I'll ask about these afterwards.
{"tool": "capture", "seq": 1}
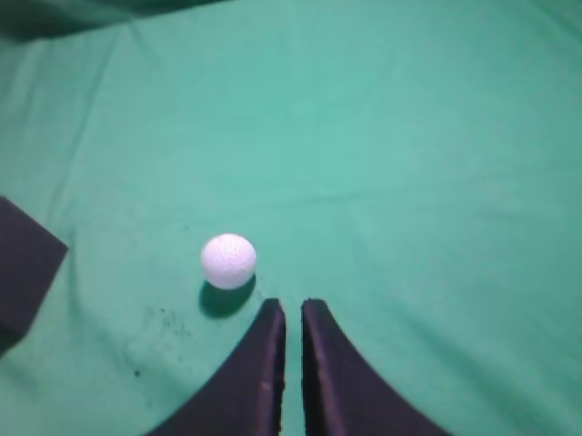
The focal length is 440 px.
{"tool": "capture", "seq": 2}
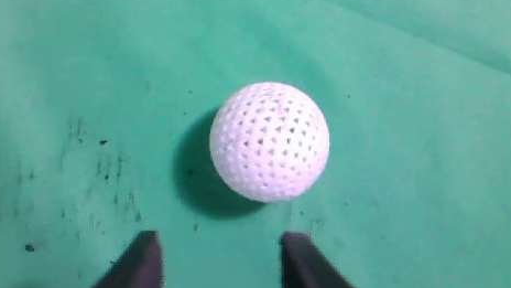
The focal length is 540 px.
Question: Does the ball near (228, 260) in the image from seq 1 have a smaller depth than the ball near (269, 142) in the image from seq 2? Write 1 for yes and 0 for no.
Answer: 0

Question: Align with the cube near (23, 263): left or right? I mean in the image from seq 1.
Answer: left

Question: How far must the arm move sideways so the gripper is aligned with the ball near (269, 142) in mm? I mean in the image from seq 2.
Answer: right 18

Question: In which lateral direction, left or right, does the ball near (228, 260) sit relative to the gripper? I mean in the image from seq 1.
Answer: left

